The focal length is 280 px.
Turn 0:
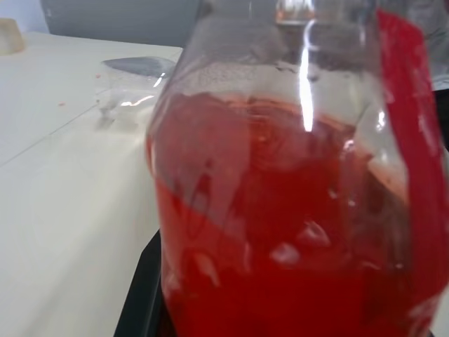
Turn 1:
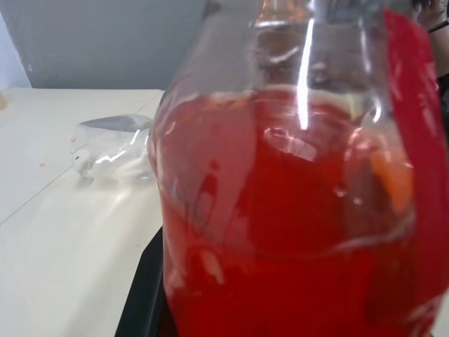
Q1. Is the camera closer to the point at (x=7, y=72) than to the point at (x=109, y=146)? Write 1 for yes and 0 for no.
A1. 0

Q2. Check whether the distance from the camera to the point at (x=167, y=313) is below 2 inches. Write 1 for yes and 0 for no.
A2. 0

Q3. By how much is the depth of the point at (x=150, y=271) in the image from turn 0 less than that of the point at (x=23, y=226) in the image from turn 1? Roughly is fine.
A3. 7 inches

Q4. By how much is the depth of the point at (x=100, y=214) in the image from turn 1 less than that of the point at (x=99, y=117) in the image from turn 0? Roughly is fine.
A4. 2 inches

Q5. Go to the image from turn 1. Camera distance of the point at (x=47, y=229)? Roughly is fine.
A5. 10 inches

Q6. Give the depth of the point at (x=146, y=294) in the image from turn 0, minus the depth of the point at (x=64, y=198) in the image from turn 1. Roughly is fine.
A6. -9 inches

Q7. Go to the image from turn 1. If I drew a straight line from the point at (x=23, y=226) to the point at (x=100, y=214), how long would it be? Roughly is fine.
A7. 3 inches

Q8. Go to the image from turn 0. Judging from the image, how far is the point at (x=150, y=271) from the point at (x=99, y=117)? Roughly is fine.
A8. 11 inches

